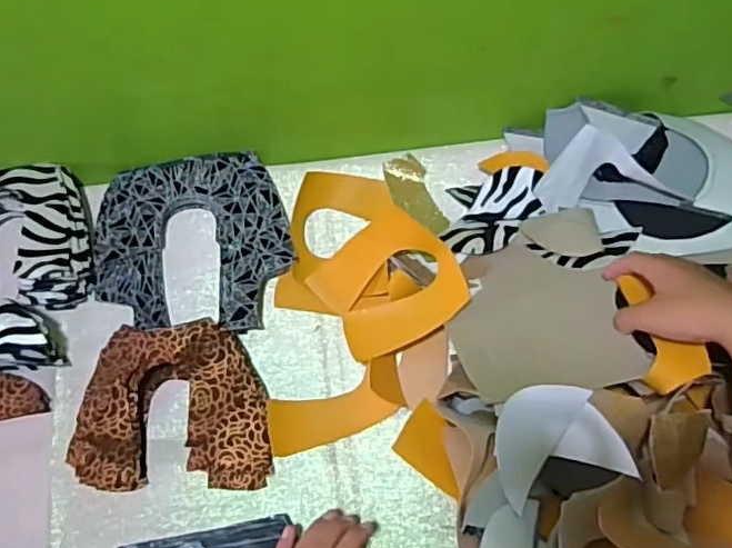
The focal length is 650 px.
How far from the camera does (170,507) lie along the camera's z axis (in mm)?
580

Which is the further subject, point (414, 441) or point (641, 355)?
point (641, 355)

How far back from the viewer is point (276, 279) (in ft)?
2.11

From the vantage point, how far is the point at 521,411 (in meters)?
0.49

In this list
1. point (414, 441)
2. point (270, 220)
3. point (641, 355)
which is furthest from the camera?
point (270, 220)

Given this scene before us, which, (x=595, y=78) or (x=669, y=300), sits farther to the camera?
(x=595, y=78)

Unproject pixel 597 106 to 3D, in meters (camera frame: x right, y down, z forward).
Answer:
(0.227, -0.165, 0.642)

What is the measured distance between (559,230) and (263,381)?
32.0 cm

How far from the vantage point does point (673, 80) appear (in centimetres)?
64.5

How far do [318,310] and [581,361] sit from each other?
245 millimetres

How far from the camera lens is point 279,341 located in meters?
0.63

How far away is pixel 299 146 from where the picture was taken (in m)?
0.67

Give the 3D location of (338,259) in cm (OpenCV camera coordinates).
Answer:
(-2.7, -1.4, 63.0)

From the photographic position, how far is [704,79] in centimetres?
64.9

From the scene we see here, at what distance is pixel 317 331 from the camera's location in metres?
0.64

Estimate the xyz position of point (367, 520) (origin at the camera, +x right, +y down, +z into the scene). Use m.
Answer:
(0.001, 0.219, 0.581)

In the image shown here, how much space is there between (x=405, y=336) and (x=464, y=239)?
4.86 inches

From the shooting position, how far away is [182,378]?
613 millimetres

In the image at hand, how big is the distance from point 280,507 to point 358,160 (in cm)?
35.2

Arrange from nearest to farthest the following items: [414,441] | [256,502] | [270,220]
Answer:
[414,441], [256,502], [270,220]

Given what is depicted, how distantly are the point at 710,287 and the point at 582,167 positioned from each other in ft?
0.63

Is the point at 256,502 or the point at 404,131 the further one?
the point at 404,131

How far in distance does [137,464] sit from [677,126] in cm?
60.3
